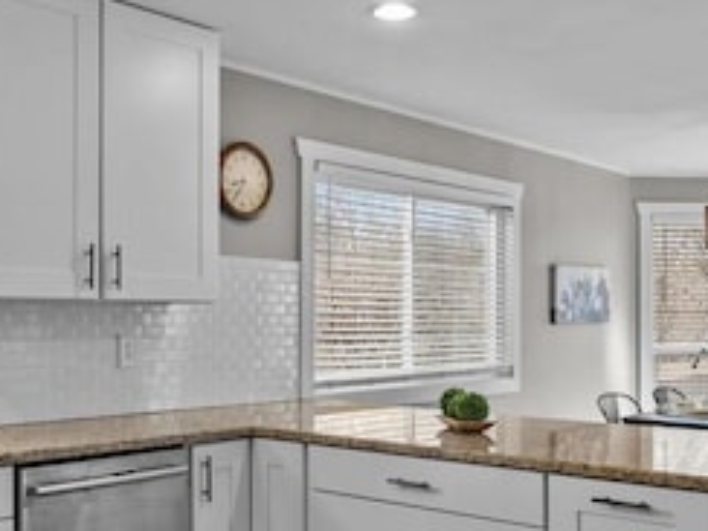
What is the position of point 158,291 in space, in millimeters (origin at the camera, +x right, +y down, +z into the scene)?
(-722, 100, 3507)

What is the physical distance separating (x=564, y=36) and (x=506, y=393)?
266cm

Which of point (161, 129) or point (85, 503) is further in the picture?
point (161, 129)

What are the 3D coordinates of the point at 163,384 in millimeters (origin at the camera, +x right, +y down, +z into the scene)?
(-770, 485, 3838)

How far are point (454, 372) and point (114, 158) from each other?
2.70 metres

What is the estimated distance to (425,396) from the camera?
5197 millimetres

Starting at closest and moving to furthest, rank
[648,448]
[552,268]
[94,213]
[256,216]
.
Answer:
1. [648,448]
2. [94,213]
3. [256,216]
4. [552,268]

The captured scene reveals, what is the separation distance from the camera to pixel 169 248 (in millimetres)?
3557

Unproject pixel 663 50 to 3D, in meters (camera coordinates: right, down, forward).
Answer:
(1.28, -0.89, 4.02)

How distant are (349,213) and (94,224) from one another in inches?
70.6

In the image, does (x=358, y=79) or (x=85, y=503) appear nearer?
(x=85, y=503)

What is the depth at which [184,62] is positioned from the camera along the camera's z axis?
364 centimetres

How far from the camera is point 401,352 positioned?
5155mm

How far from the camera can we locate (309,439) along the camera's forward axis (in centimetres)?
317

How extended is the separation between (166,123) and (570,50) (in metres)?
1.71

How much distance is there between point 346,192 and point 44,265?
2.00 meters

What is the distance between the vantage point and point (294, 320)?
4437mm

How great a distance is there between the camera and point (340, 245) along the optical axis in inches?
189

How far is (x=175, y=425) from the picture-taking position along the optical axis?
3344 millimetres

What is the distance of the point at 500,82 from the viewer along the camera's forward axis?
460cm

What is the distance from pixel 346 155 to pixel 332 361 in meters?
1.03

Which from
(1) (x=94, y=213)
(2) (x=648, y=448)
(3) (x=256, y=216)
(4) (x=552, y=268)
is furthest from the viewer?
(4) (x=552, y=268)

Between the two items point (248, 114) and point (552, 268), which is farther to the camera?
point (552, 268)
